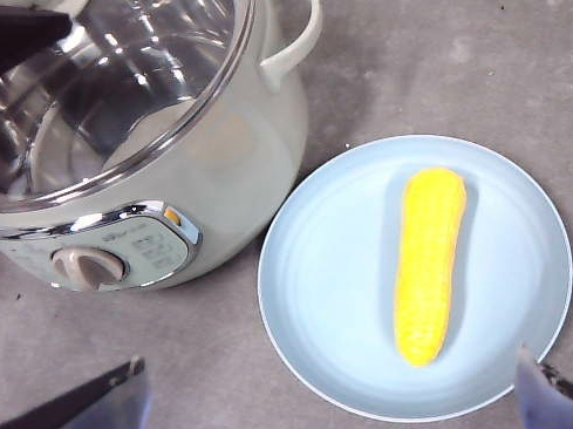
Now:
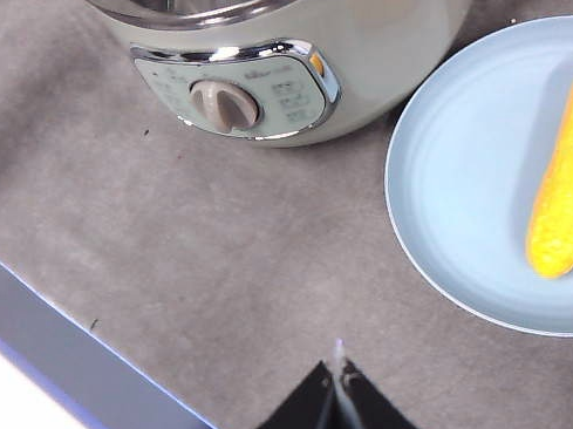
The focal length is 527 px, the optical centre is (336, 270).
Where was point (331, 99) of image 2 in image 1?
[193, 241]
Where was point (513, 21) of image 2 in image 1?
[348, 146]
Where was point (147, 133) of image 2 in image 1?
[19, 297]
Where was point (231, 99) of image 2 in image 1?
[93, 260]
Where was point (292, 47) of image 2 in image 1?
[145, 207]
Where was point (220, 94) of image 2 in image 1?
[81, 258]
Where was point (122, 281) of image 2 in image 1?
out of view
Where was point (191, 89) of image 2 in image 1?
[52, 258]
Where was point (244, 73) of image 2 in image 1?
[101, 237]
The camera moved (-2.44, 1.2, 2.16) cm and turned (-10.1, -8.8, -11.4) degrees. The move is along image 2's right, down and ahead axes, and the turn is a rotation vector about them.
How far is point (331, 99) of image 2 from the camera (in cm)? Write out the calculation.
Same point in image 1: (193, 241)
Lens distortion: small
Corrected for the turn = (193, 241) rotated by (10.1, 8.8, 11.4) degrees = (292, 128)
Parallax in x = 292 - 331 = -39 px
Pixels from centre = 292 - 336 = -44 px
Depth = (focal length * move right - pixels from centre * move ahead) / parallax = (527 * (-2.44) - (-44) * 2.16) / (-39) = (-1285.88 - (-95.04)) / (-39) = -1190.84 / (-39) = 30.5 cm
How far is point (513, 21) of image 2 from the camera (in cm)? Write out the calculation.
Same point in image 1: (348, 146)
Lens distortion: small
Corrected for the turn = (348, 146) rotated by (10.1, 8.8, 11.4) degrees = (469, 53)
Parallax in x = 469 - 513 = -44 px
Pixels from centre = 469 - 336 = 133 px
Depth = (focal length * move right - pixels from centre * move ahead) / parallax = (527 * (-2.44) - 133 * 2.16) / (-44) = (-1285.88 - 287.28) / (-44) = -1573.16 / (-44) = 35.8 cm
